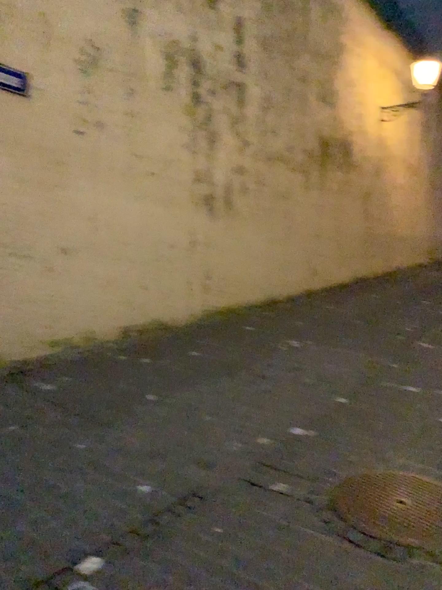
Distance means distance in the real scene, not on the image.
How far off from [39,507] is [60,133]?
3464 mm

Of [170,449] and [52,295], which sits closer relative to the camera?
[170,449]

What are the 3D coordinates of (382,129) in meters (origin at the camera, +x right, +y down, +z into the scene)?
(1.34, -1.32, 4.06)

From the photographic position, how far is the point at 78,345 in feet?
16.2

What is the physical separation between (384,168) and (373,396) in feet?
6.26

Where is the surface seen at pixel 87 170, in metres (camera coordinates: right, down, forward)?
(-1.32, -1.17, 4.88)

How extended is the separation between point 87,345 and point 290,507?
3.02 m

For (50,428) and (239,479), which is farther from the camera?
(50,428)

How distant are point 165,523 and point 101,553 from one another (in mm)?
360

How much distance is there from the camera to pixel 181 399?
4.00m

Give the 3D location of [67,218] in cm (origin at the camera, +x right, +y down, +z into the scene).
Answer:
(-149, -68, 478)

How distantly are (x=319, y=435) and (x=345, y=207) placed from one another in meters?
1.99

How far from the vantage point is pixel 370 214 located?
382 cm

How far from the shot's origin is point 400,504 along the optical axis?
261 cm

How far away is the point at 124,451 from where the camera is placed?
309cm

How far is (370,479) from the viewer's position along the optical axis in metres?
2.86

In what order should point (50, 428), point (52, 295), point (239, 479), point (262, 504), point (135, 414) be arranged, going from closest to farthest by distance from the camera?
point (262, 504), point (239, 479), point (50, 428), point (135, 414), point (52, 295)

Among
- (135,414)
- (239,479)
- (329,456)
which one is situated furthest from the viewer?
(135,414)

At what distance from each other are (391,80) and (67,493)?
4.09m

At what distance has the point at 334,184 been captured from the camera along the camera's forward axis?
4.50 m

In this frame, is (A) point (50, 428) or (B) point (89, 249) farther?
(B) point (89, 249)

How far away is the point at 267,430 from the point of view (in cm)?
350

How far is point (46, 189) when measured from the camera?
4.63 m
